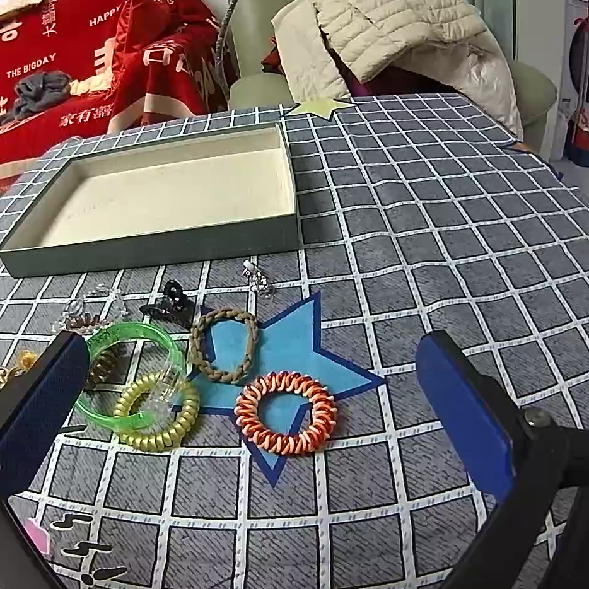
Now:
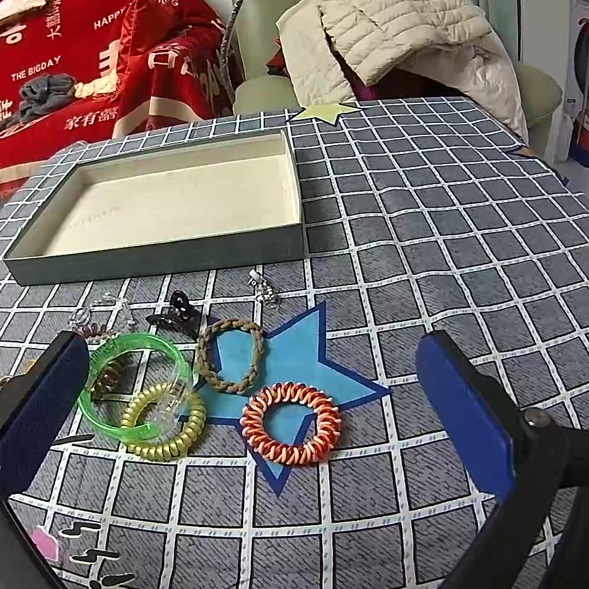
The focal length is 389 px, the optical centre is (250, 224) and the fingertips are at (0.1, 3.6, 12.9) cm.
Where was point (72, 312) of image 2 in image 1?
[66, 303]
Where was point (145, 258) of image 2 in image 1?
[139, 248]
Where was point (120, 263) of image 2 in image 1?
[114, 254]
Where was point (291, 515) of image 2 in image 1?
[286, 506]
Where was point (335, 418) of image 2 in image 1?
[330, 407]
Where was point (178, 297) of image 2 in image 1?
[171, 287]
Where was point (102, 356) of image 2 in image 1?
[95, 345]
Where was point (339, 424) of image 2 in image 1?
[335, 413]
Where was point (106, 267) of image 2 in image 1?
[100, 258]
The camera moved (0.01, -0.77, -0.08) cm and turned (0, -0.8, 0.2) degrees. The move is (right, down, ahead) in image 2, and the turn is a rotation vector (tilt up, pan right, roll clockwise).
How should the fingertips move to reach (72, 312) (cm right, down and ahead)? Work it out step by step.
Match in image 1: (66, 303)
Lens distortion: too large to triangulate
Depth by eye ≈ 30.7 cm
Right of the camera ≈ -15.5 cm
Down from the camera ≈ 7.6 cm
From the fingertips = (right, down, depth) - fingertips = (-15.5, 7.6, 30.7) - (0.1, 3.6, 12.9) = (-15.6, 4.0, 17.8) cm
Between the fingers? no
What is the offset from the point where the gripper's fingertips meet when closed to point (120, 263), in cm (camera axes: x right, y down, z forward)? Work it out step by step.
Match in image 1: (114, 254)
Lens distortion: small
Without the rotation = (114, 254) rotated by (0, 0.8, -0.2) degrees = (120, 254)
Shift in y = 254 - 263 = -9 px, too small to triangulate
Depth by eye ≈ 32.2 cm
Right of the camera ≈ -11.2 cm
Down from the camera ≈ 3.4 cm
From the fingertips = (right, down, depth) - fingertips = (-11.2, 3.4, 32.2) - (0.1, 3.6, 12.9) = (-11.3, -0.2, 19.3) cm
Between the fingers? no
